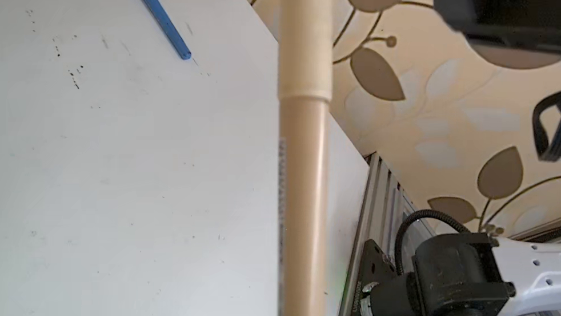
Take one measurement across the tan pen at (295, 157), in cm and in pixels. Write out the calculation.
True span ≈ 1.0 cm
Endpoints: (279, 157), (326, 158)
Span in the image = √((326 − 279)² + (158 − 157)²) = 47 px
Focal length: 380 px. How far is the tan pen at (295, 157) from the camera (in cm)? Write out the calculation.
Distance = focal length × true span ÷ span in the image = 380 × 1.0 ÷ 47 = 8.1 cm
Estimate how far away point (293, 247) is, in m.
0.084
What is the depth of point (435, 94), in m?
0.623
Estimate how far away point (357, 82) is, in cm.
64.8
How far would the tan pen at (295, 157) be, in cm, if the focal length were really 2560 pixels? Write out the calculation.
Distance = focal length × true span ÷ span in the image = 2560 × 1.0 ÷ 47 = 54.5 cm
